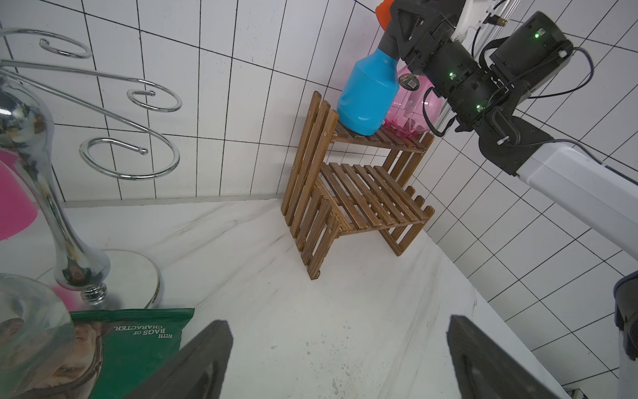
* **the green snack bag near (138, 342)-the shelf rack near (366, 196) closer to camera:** the green snack bag
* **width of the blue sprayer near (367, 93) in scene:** 9 centimetres
